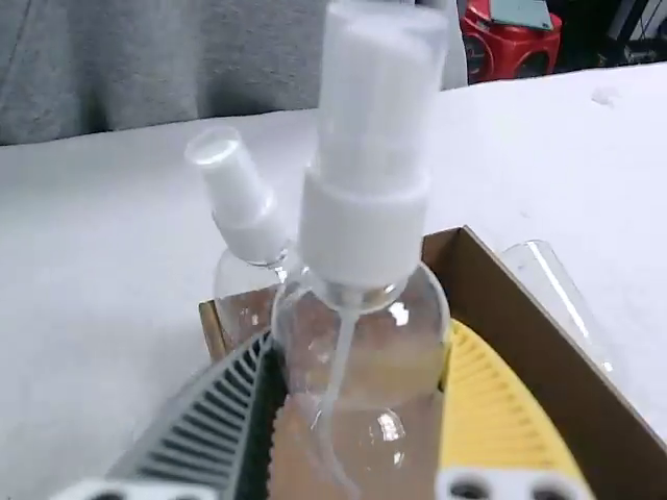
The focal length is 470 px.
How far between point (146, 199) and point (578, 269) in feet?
1.103

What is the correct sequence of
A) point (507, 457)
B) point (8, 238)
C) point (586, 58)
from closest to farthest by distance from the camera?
1. point (507, 457)
2. point (8, 238)
3. point (586, 58)

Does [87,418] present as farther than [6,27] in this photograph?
No

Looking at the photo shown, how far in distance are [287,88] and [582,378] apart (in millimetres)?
380

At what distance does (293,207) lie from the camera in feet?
1.266

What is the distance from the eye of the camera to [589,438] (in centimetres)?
23.7

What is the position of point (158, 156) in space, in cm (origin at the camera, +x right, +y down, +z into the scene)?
(-15.5, -8.2, 41.4)

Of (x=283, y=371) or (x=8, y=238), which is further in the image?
(x=8, y=238)

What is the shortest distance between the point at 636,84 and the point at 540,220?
300 millimetres

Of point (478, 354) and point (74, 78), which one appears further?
point (74, 78)

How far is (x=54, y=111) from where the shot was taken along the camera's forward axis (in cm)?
42.5

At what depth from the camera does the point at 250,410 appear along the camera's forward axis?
0.311ft

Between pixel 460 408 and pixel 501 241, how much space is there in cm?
29.6

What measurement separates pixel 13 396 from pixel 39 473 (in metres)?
0.052

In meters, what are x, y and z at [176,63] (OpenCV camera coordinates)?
(-0.145, -0.171, 0.431)

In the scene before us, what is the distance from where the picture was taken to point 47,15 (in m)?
0.354

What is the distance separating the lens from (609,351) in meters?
0.305

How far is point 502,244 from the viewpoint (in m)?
0.367

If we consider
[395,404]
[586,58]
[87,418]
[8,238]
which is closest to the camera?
[395,404]

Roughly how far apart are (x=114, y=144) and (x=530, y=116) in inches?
16.06

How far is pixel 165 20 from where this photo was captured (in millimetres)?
392

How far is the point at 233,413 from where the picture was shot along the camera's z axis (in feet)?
0.309

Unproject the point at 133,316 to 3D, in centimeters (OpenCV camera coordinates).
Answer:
(-12.8, 4.2, 29.9)
